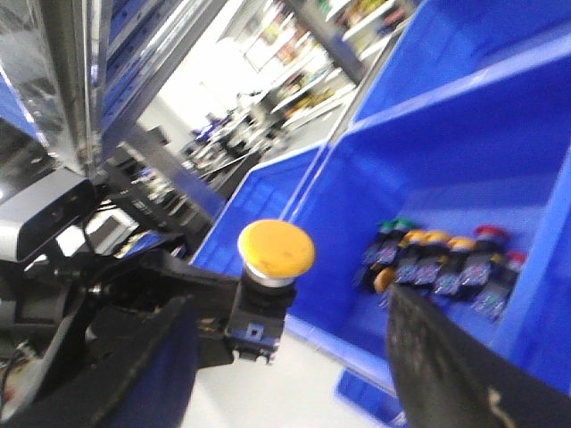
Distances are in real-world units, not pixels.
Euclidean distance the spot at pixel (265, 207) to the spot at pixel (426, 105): 60.9cm
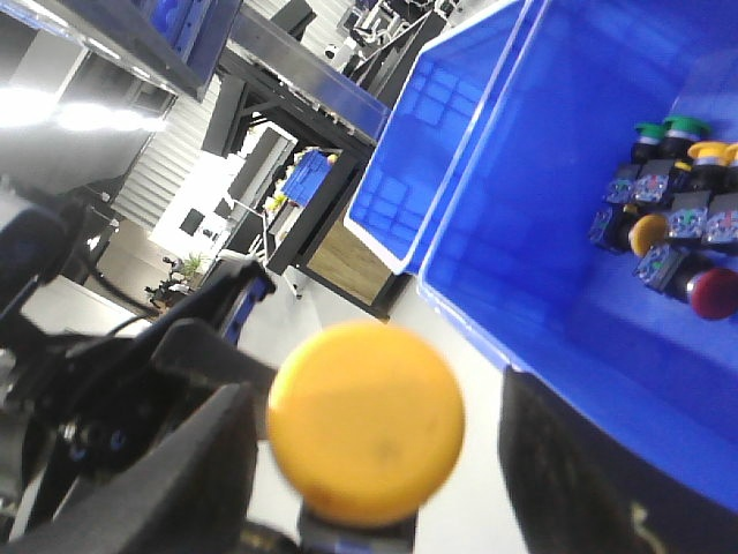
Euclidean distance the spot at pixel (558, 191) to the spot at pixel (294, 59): 54.6cm
